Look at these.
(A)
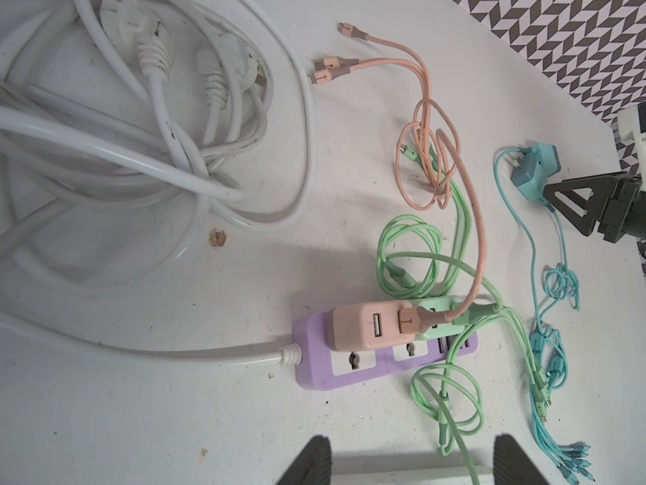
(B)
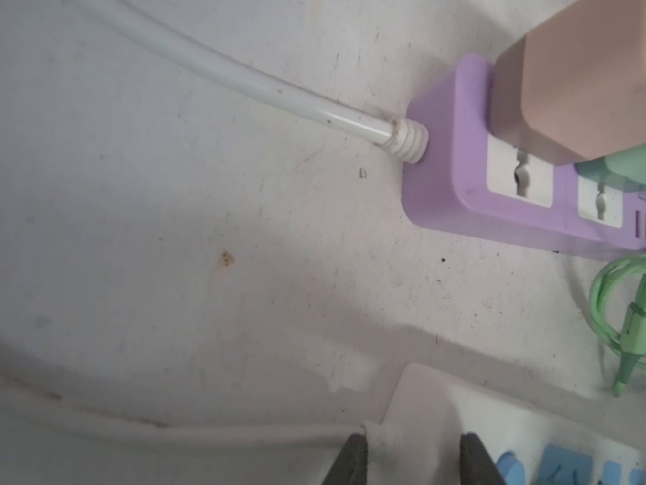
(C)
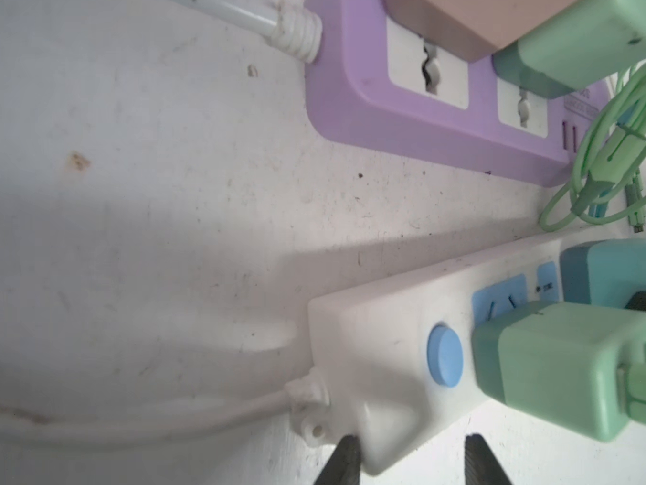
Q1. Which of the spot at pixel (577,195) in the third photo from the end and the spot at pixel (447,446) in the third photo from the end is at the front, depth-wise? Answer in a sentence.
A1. Of the spot at pixel (577,195) in the third photo from the end and the spot at pixel (447,446) in the third photo from the end, the shallower in depth is the spot at pixel (447,446) in the third photo from the end.

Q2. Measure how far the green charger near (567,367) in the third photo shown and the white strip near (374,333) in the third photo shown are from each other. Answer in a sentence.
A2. The estimated distance from the white strip near (374,333) in the third photo shown to the green charger near (567,367) in the third photo shown is 0.056 m.

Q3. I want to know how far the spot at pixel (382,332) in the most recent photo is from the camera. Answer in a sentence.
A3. Looking through the camera, the spot at pixel (382,332) in the most recent photo is about 0.093 m away.

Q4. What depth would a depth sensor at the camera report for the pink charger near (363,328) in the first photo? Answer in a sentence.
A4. Looking through the camera, the pink charger near (363,328) in the first photo is about 0.179 m away.

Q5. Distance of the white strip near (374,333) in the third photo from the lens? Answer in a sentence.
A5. From where the picture was taken, the white strip near (374,333) in the third photo is about 0.092 m away.

